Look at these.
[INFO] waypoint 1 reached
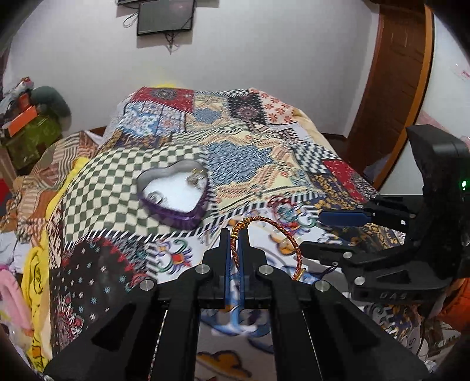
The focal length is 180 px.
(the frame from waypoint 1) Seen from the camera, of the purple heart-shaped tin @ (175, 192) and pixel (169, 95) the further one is pixel (169, 95).
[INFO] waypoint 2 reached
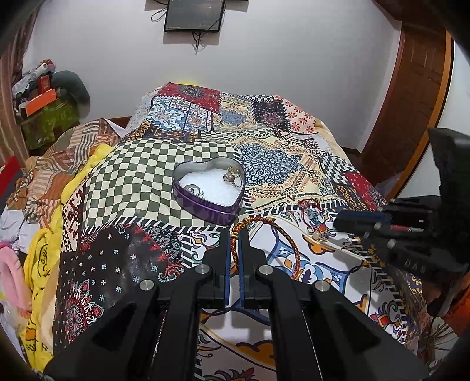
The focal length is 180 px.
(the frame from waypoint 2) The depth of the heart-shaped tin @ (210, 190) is 231 millimetres.
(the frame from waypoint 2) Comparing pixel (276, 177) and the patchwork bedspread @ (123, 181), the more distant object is pixel (276, 177).
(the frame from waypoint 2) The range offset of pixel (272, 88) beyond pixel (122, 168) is 1098 millimetres.
